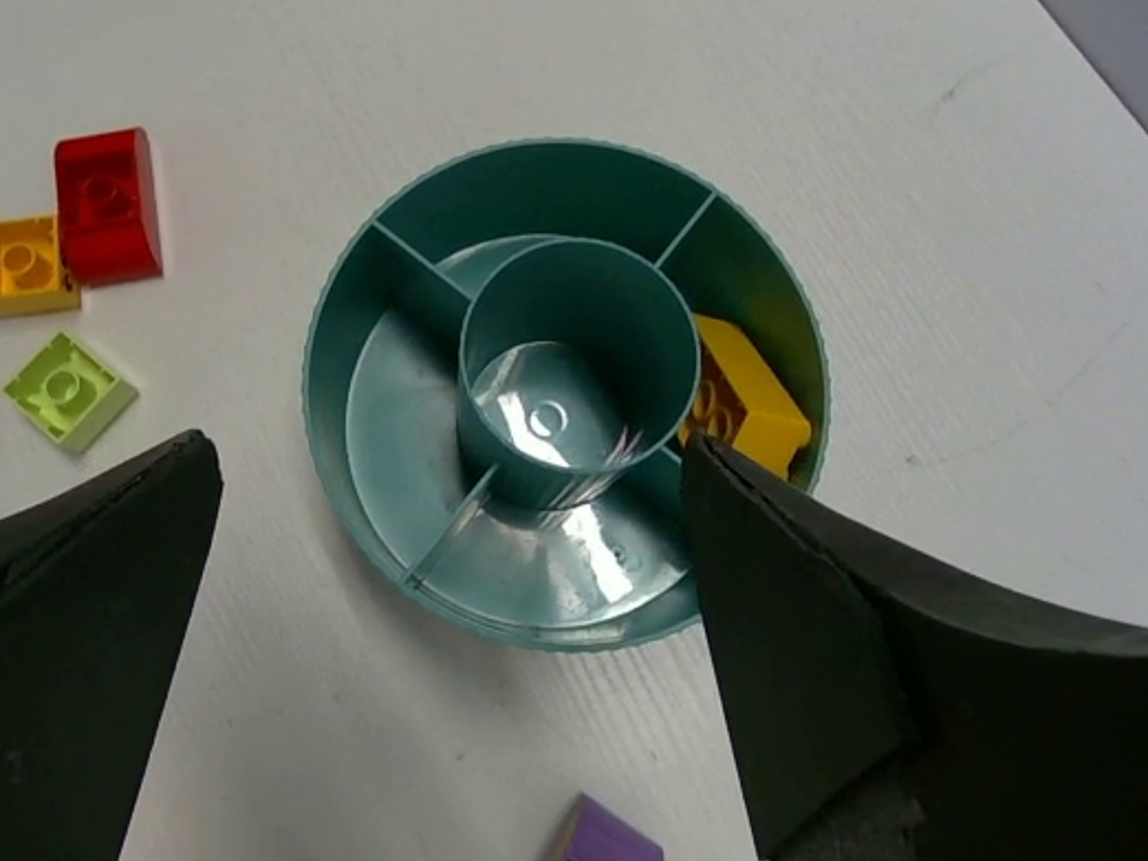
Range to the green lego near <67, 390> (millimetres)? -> Maybe 319 millimetres.
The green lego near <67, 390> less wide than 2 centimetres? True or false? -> false
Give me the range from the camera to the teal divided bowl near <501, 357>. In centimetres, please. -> Somewhere near 30.8 centimetres.
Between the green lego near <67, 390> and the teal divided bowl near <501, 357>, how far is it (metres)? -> I'd say 0.162 metres.
